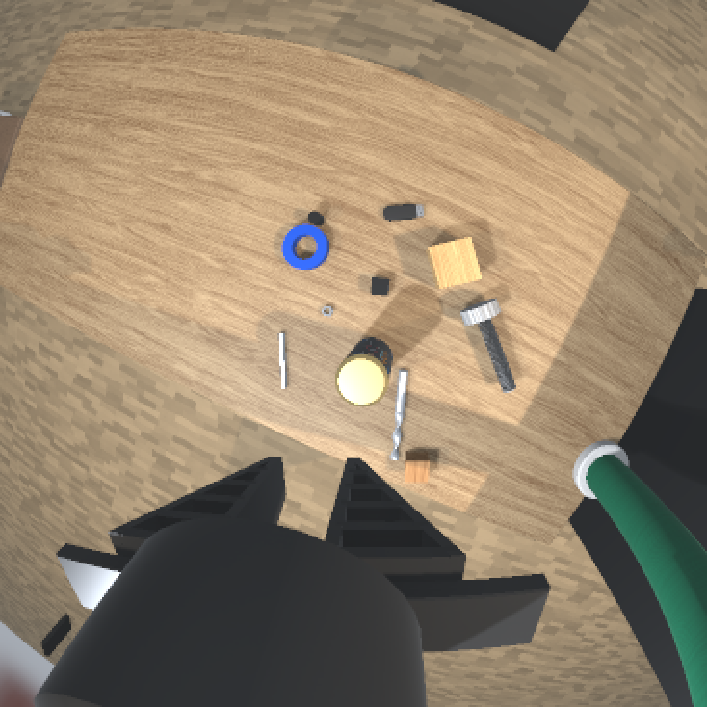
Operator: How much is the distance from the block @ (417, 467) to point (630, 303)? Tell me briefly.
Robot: Straight line: 37.7 centimeters.
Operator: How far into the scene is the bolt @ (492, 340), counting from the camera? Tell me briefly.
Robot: I'd say 45.8 centimeters.
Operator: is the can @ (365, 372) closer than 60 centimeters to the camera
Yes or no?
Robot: yes
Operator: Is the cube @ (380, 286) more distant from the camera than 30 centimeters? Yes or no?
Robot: yes
